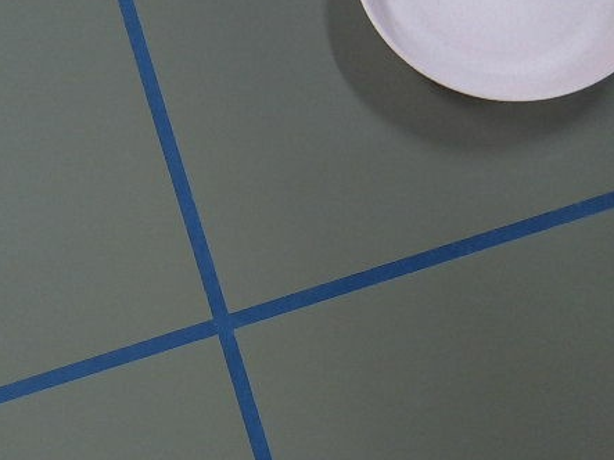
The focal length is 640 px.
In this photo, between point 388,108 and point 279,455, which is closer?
point 279,455

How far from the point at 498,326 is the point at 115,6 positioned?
0.328m

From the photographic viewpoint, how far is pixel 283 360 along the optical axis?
40.2cm

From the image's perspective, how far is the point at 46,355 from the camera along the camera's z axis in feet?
1.307

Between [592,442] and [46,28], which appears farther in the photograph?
[46,28]

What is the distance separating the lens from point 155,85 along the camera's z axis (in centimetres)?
42.7

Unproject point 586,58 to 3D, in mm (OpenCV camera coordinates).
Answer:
(177, -108, 424)

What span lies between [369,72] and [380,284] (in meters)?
0.140

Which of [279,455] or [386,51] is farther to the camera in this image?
[386,51]

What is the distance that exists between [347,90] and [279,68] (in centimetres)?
4.7

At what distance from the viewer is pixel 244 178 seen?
1.374 feet

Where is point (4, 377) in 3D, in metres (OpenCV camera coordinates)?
(-0.193, 0.094, 0.396)

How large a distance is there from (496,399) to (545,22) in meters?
0.245

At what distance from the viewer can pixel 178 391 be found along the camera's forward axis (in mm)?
397

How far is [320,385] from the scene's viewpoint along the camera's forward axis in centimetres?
40.1

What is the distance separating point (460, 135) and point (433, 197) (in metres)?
0.045

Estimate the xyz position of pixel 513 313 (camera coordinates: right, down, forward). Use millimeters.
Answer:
(129, 53, 410)

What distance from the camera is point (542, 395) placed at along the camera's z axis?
40.3cm

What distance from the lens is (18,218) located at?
0.411m

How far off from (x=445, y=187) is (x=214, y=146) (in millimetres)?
152

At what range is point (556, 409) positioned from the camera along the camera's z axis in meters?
0.402
